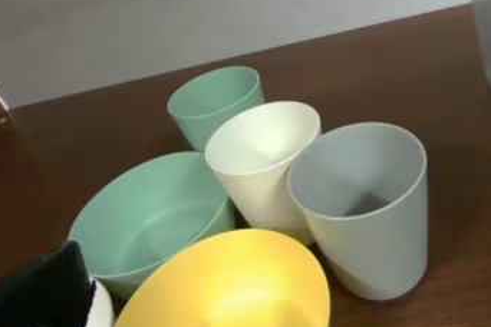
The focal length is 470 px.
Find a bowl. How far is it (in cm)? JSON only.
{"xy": [233, 300], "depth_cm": 29.1}
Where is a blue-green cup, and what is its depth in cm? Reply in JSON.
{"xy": [223, 92], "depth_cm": 41.0}
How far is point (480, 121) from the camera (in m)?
0.389
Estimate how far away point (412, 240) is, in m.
0.245
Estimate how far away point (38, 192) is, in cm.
47.9
